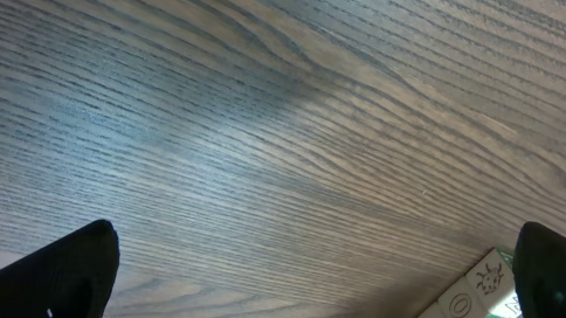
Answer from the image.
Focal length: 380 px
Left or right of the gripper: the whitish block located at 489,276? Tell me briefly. Right, as far as I can tell.
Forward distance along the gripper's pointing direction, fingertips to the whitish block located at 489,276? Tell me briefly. Around 10.9 cm to go.
